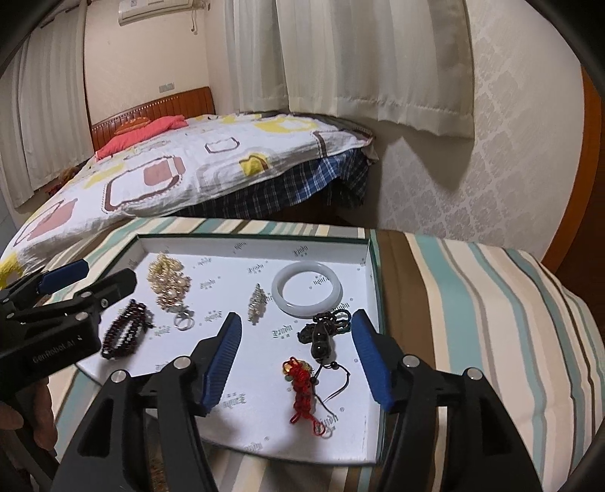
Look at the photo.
Relative to the camera, the sparkly brooch at (257, 303) sits at a depth of 22 cm.
The camera sees the red knotted charm at (303, 394) at a depth of 15 cm.
The z-distance from the camera to the spot at pixel (202, 262) is 28 cm.
